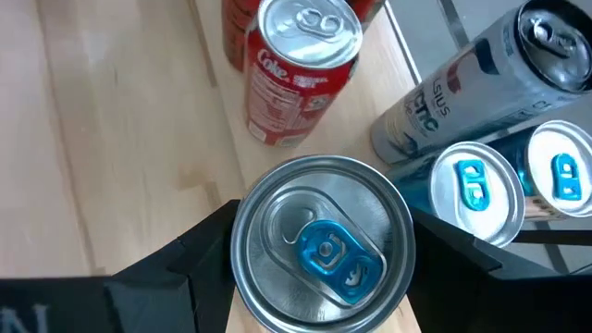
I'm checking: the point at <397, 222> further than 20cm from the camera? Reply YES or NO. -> NO
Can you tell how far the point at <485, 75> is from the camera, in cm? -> 15.7
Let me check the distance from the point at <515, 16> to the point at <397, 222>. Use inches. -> 5.3
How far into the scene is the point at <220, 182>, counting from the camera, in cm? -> 29.4
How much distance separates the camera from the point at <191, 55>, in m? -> 0.319
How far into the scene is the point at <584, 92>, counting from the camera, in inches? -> 5.6
